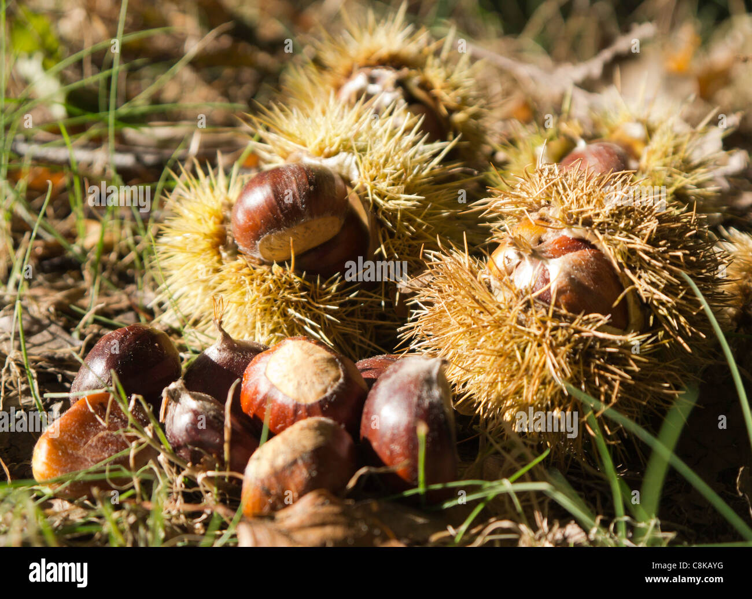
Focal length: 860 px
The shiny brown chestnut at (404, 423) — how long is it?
33 mm.
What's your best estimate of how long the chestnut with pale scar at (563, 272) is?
39 mm.
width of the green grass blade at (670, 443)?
5 mm.
